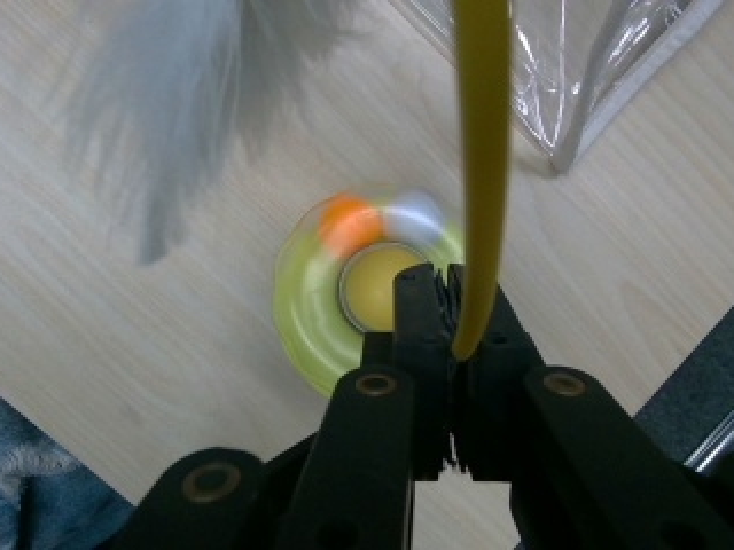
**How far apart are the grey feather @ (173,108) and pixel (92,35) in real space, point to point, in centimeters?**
Approximately 4.8 cm

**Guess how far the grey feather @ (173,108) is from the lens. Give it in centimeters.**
Approximately 24.2 cm

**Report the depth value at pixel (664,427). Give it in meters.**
Approximately 0.948 m

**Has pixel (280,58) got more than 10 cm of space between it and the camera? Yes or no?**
Yes

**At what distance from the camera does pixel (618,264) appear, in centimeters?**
Approximately 26.0 cm

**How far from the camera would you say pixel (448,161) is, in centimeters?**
Approximately 25.1 cm

